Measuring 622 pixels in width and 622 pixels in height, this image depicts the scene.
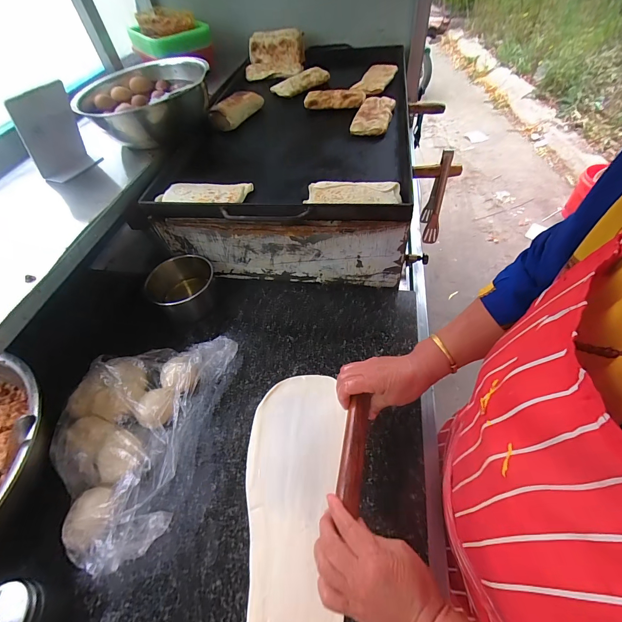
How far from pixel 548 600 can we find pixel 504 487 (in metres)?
0.058

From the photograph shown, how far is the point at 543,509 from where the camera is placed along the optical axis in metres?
0.193

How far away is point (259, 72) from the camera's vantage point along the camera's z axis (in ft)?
3.145

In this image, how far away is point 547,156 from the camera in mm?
2211

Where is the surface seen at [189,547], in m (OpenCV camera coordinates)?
(-0.159, 0.309, 0.425)

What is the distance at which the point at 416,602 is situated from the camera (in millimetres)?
305

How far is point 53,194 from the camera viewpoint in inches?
25.64

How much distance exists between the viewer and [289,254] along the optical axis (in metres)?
0.635

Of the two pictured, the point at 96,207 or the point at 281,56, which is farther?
the point at 281,56

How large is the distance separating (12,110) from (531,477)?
0.822 meters

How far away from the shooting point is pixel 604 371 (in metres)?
0.185

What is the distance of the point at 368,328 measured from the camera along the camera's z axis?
0.614 metres

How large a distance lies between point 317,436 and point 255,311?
287 mm

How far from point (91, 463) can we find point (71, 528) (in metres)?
0.077

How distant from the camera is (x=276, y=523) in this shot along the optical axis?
1.407ft

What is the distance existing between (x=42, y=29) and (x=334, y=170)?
92.8 cm

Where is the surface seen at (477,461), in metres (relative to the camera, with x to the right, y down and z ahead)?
(0.145, 0.131, 0.279)

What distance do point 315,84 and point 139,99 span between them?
48.1cm

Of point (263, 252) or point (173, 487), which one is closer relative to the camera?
point (173, 487)

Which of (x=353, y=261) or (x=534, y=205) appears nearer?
(x=353, y=261)

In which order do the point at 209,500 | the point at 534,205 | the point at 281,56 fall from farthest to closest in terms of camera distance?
the point at 534,205 → the point at 281,56 → the point at 209,500

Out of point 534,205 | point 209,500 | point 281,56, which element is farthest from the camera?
point 534,205

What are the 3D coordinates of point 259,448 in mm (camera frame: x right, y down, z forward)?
(-79, 209, 491)
